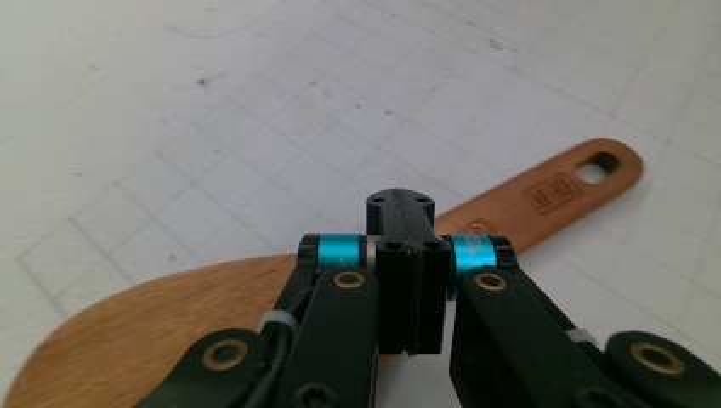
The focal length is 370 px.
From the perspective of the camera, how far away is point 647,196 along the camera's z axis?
0.472 ft

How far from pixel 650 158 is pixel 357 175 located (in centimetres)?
12.2

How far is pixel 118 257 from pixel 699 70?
0.887ft

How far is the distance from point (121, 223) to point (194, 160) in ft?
0.118

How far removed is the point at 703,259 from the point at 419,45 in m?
0.149

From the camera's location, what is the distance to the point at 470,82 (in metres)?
0.175

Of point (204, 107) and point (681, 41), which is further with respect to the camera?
point (681, 41)

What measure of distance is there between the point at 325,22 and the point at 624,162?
0.156 meters

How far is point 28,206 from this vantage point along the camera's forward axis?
141 millimetres

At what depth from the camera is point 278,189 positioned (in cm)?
14.5

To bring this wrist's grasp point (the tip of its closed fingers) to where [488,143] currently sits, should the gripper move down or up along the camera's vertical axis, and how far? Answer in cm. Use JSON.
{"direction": "up", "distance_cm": 3.3}

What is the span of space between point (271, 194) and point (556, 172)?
0.364 ft

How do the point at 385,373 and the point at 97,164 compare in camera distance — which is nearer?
the point at 385,373

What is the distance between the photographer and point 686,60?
183 mm

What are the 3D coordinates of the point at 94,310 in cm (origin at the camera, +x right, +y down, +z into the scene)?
(-7.1, 2.8, 9.7)

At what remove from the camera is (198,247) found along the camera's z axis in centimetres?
13.3

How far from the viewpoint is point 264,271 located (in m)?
0.098

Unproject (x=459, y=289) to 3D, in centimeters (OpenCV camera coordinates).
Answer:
(1.9, 1.6, 7.0)

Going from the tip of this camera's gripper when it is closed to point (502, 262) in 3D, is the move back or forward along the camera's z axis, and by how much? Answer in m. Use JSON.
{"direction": "back", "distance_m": 0.036}

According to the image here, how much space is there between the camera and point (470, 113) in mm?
165

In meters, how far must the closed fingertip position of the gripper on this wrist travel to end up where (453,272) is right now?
0.039

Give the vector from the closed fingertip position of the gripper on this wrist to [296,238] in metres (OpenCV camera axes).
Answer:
(-0.033, 0.005, 0.021)

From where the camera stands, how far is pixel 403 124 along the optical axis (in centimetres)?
16.2

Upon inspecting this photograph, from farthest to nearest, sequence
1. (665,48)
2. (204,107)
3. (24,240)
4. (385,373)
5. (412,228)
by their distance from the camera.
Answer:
(665,48)
(204,107)
(24,240)
(385,373)
(412,228)

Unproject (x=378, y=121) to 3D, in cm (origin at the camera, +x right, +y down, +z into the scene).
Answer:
(0.8, -3.6, 16.2)

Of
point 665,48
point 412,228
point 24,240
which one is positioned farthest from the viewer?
point 665,48
